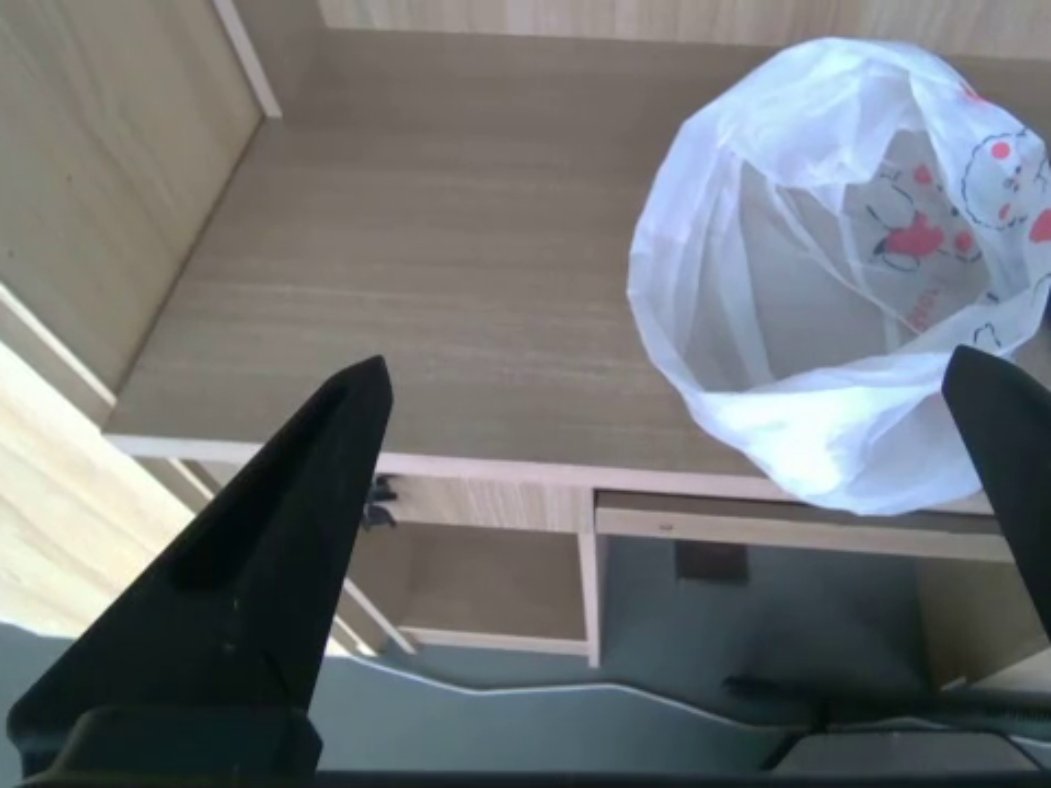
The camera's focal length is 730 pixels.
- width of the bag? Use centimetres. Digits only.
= 24.8
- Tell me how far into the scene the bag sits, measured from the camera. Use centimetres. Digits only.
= 53.0
